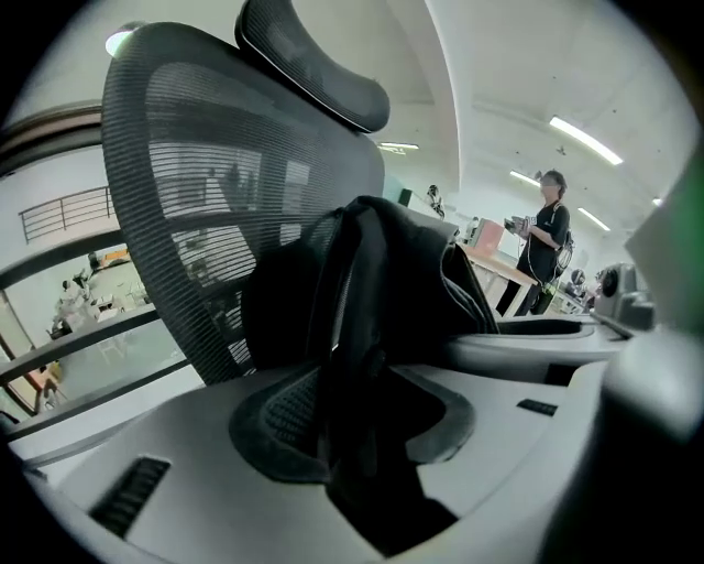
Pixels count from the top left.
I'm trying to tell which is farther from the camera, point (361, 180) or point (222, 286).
point (361, 180)

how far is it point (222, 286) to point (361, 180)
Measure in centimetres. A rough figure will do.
approx. 33 centimetres

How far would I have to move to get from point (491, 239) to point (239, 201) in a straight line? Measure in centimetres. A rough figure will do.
approx. 190 centimetres

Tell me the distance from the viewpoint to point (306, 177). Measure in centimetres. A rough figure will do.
approx. 21 centimetres

